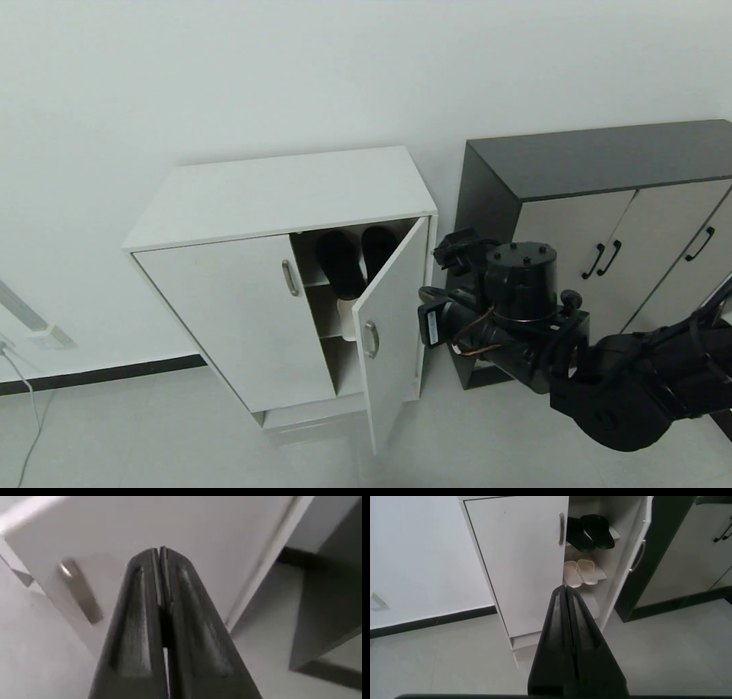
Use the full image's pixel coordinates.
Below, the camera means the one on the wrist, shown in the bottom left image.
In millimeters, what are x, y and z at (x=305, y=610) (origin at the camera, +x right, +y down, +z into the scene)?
(322, 32, 1048)

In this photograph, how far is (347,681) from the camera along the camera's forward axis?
1.010 meters

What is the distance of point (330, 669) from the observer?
95.5cm

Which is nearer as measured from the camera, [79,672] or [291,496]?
[291,496]

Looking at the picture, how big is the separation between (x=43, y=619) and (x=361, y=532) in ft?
2.753

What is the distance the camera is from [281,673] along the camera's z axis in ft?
3.518

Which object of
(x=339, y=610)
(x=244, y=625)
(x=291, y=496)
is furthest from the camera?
(x=244, y=625)

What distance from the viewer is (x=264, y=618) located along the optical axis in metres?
1.122

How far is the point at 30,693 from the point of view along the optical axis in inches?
40.28

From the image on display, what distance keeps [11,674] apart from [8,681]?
2.0 cm

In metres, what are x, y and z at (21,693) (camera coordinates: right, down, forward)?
(-0.441, 0.267, 1.022)

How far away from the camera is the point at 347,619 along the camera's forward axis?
0.750 m

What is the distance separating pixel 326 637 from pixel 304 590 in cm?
30.2

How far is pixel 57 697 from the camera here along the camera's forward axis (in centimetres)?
102.3

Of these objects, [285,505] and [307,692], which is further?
[307,692]

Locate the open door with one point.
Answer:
(192, 502)

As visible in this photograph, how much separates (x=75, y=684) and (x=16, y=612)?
287mm

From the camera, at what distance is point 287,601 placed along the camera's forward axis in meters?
1.140
